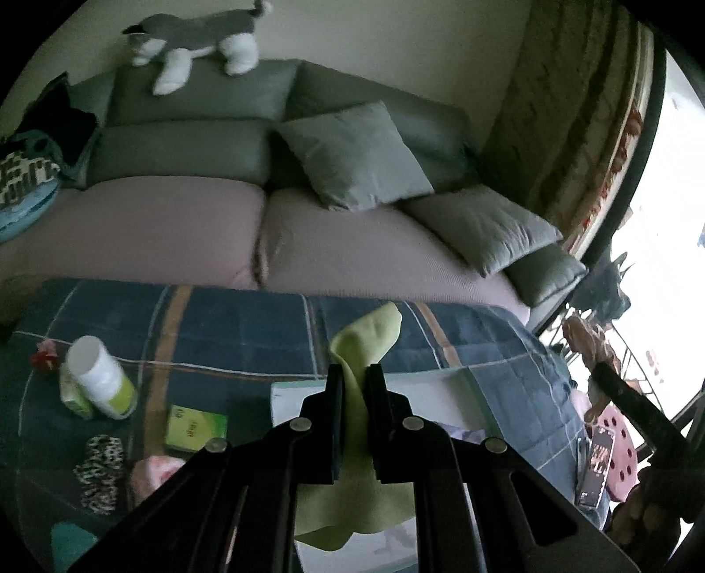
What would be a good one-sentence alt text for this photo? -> A gripper holds up a light green cloth over a table of small items, with a sofa and a plush toy behind.
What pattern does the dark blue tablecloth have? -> Plaid, with tan and pale stripes
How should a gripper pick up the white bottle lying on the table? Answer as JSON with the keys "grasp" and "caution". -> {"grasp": "close the jaws around the sides of its body", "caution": "grip gently, as it could roll or be squashed"}
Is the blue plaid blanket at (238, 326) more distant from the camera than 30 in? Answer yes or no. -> No
